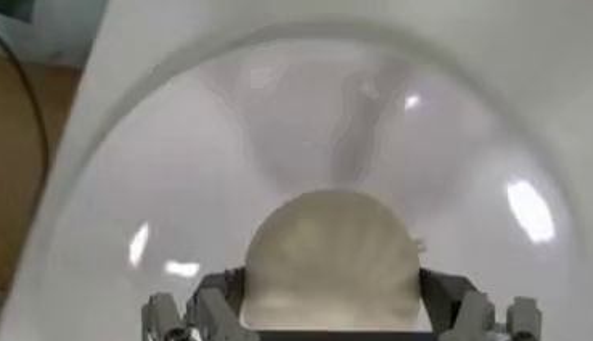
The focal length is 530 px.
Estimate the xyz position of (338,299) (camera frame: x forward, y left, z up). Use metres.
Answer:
(0.221, -0.017, -0.053)

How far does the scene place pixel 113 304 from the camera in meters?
0.318

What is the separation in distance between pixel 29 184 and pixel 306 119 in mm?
944

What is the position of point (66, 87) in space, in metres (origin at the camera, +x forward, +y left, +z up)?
(1.063, 0.456, 0.165)

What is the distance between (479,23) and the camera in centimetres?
34.4

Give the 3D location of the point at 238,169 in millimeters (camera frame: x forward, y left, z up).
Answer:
(324, 35, 1)

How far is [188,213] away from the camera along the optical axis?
1.059 feet

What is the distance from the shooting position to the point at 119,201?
0.313 m

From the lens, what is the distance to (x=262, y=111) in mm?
321

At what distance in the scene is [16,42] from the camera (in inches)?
34.36

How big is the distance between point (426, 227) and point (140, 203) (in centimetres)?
17.5

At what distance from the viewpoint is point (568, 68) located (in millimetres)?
346

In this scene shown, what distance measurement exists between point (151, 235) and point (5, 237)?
930mm

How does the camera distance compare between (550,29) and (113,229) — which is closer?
(113,229)

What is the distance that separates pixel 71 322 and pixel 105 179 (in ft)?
0.281

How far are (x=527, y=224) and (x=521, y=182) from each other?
2.7 cm

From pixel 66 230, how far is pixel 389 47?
0.215 metres

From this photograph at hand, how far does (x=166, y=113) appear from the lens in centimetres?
31.0

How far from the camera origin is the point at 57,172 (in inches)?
12.93
